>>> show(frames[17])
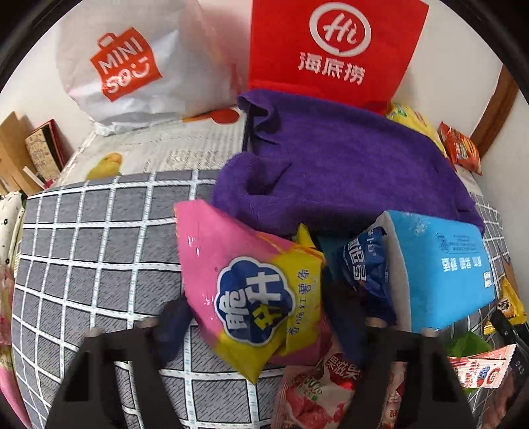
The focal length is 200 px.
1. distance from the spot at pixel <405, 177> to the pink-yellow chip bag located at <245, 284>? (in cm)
Straight line: 26.5 cm.
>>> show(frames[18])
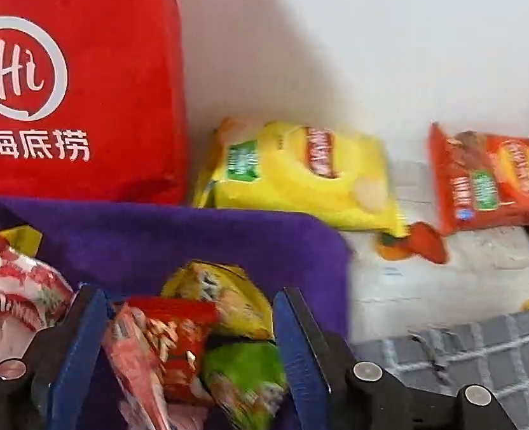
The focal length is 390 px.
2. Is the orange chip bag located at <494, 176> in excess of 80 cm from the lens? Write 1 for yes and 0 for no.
0
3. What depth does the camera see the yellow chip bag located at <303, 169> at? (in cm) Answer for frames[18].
About 33.7 cm from the camera.
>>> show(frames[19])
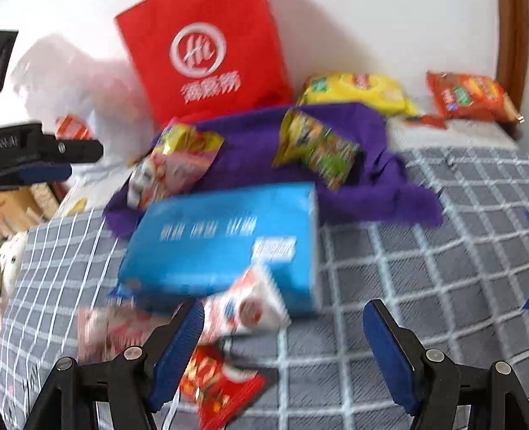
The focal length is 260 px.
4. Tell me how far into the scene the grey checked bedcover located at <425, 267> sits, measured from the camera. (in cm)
Looks like 18.1 cm.
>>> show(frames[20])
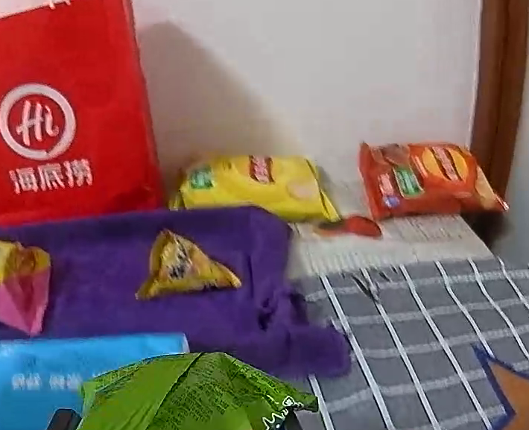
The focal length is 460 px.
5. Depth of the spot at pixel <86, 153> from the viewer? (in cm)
I'd estimate 45.1 cm.
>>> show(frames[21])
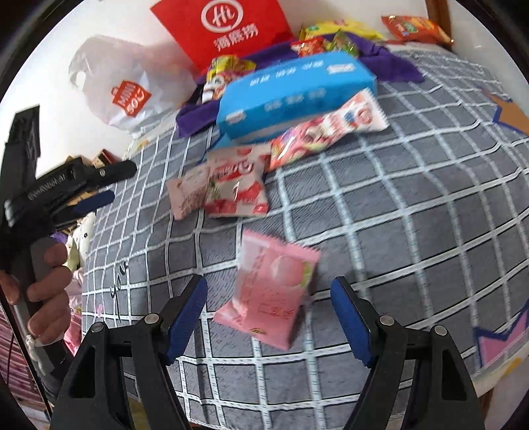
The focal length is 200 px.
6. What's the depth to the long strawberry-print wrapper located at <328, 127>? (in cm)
Close to 15.5 cm.
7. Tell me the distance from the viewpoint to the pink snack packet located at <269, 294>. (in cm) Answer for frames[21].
About 12.0 cm from the camera.
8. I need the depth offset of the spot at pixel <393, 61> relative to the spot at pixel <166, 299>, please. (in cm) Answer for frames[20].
My estimate is 17.6 cm.
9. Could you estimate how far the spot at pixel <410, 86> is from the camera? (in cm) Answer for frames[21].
Somewhere near 17.1 cm.
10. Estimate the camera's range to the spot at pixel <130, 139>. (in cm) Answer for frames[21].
About 59.3 cm from the camera.
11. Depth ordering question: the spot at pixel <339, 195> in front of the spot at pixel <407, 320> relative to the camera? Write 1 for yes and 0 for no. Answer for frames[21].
0
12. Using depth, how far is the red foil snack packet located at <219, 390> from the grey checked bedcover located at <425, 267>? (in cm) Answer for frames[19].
approx 18.4 cm
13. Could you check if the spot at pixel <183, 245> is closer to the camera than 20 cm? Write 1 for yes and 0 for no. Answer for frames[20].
0
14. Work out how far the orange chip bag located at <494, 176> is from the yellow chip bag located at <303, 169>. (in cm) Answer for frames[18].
Looks like 21.9 cm.
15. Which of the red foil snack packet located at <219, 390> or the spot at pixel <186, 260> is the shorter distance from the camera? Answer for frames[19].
The red foil snack packet located at <219, 390> is the nearer one.
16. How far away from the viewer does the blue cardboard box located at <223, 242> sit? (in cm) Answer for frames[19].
I'd estimate 17.5 cm.
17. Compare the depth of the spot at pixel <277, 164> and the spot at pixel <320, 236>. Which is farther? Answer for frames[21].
My answer is the spot at pixel <277, 164>.
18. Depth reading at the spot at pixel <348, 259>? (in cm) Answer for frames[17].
Somewhere near 12.7 cm.
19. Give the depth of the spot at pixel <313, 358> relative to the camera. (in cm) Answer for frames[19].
Maybe 15.9 cm.
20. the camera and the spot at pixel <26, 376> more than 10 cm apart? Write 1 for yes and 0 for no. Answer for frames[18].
0
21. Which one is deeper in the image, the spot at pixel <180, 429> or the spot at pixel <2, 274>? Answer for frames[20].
My answer is the spot at pixel <2, 274>.
